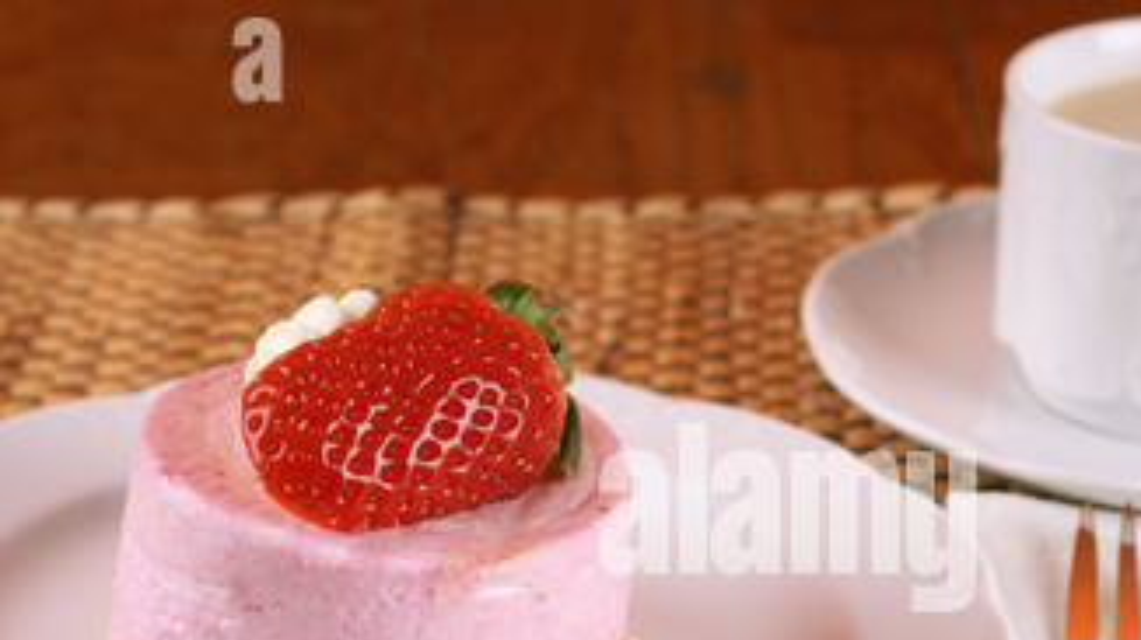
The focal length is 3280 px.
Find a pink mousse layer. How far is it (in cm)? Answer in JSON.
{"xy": [355, 596], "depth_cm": 54.2}
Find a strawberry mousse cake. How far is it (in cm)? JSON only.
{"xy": [372, 543], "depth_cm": 54.2}
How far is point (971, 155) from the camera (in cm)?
89.0
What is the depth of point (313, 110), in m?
0.92
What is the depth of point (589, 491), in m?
0.57
